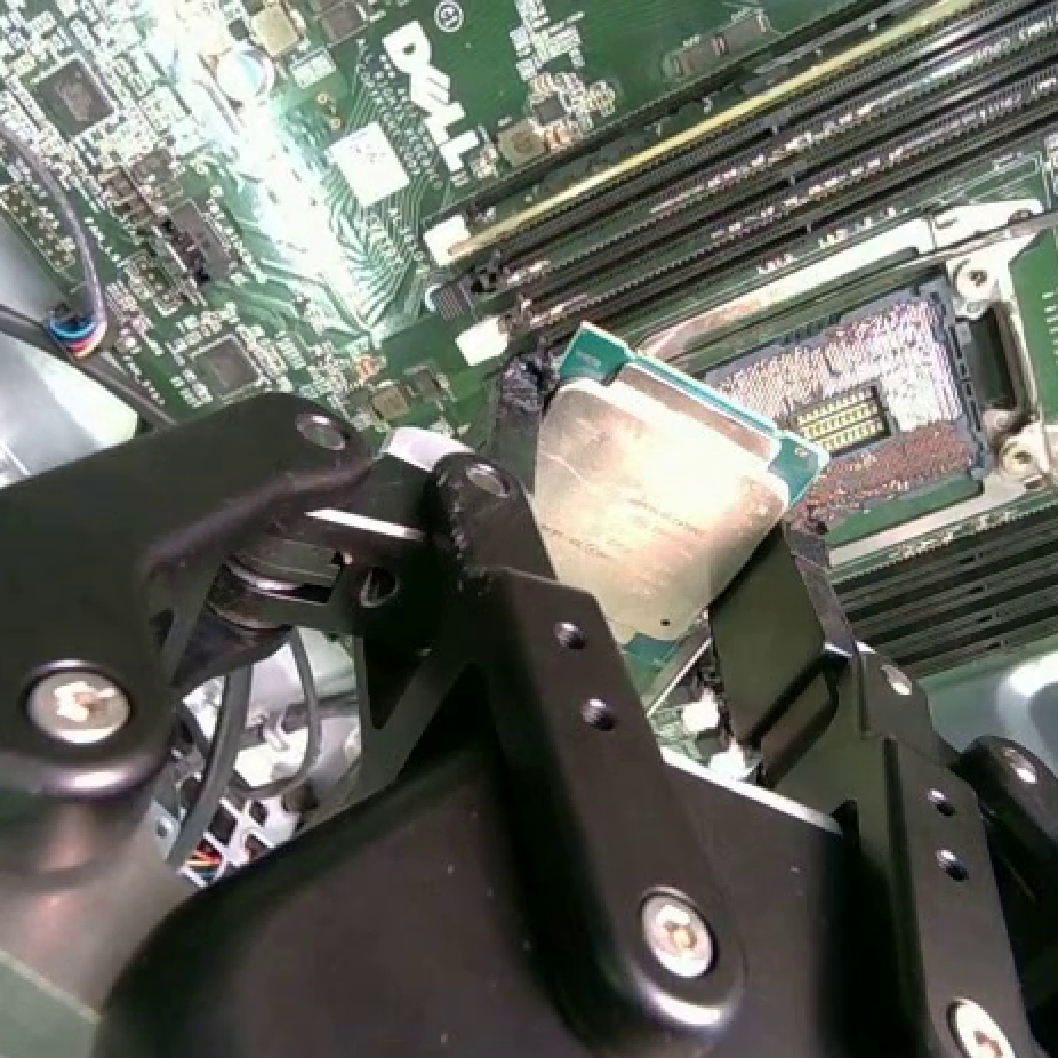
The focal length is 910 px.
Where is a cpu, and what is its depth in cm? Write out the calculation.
Location: (654, 494)
Opposite edges: (537, 449), (747, 561)
Apparent size = √((747 - 537)² + (561 - 449)²) = 238 px
Actual size ≈ 4.0 cm
Distance = focal length · actual size / apparent size = 910 · 4.0 / 238 = 15.3 cm
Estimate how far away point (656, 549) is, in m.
0.151
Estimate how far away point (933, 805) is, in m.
0.095
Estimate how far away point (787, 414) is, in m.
0.207
